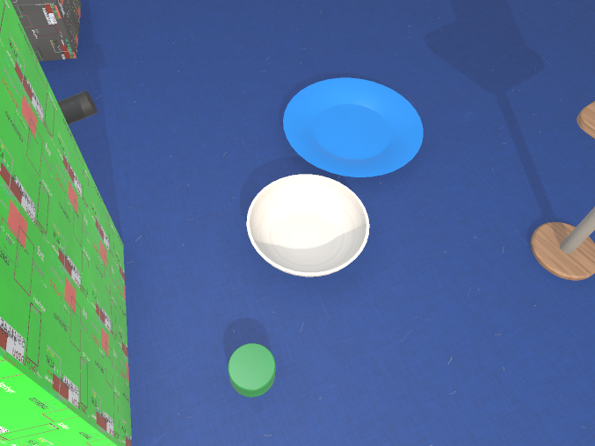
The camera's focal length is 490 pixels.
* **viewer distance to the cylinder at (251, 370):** 0.409 m.
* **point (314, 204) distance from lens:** 0.528 m.
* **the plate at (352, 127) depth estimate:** 0.600 m.
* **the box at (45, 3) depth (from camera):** 0.589 m.
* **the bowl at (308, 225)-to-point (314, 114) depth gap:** 0.093 m.
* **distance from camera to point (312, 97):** 0.617 m.
